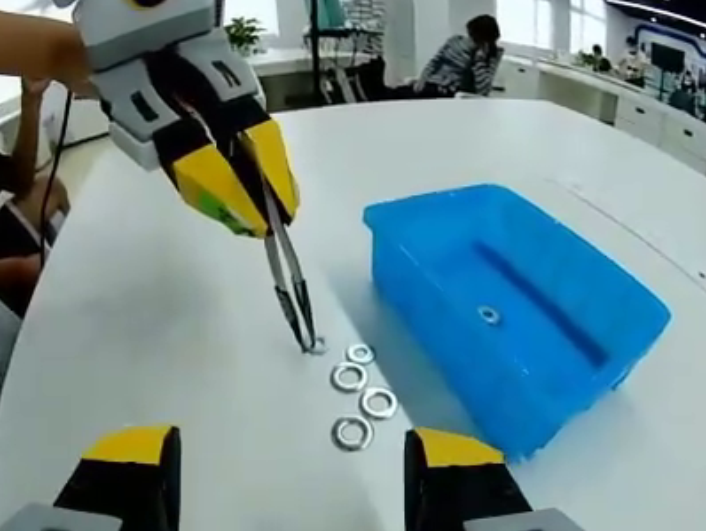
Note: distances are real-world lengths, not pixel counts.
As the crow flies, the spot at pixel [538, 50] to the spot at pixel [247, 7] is 155.7 inches.
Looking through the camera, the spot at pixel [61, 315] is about 8.5 inches away.
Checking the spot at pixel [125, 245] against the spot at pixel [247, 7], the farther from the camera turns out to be the spot at pixel [247, 7].
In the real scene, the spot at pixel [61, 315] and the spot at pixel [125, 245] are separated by 3.9 inches, point to point.
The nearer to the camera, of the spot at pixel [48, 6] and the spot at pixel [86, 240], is the spot at pixel [86, 240].
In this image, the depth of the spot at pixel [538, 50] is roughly 168.1 inches.
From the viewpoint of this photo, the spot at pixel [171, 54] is 6.6 inches away.
